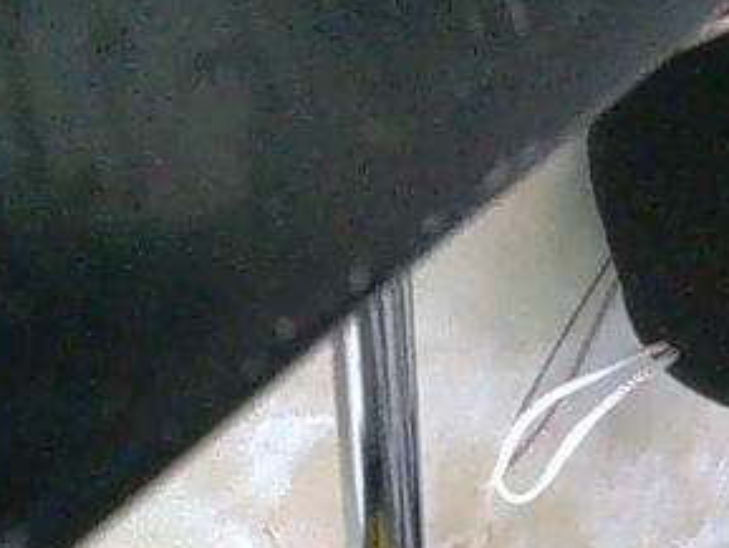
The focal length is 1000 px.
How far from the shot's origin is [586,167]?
21.6 cm

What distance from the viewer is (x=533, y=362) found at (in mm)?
211

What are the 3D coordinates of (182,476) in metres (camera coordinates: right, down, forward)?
(-0.026, 0.029, 0.140)

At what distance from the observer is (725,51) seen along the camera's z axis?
0.173 m

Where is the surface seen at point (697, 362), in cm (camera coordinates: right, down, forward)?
(6.8, 1.8, 20.1)

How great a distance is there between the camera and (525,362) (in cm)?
20.9

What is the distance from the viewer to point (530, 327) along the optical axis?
208 mm

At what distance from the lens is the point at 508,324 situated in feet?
0.661

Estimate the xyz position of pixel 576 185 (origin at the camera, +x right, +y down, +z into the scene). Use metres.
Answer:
(0.046, -0.019, 0.214)

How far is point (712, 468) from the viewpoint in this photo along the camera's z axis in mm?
316

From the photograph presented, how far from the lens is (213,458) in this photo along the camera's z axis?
14.4cm

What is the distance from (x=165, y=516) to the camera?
0.138 m
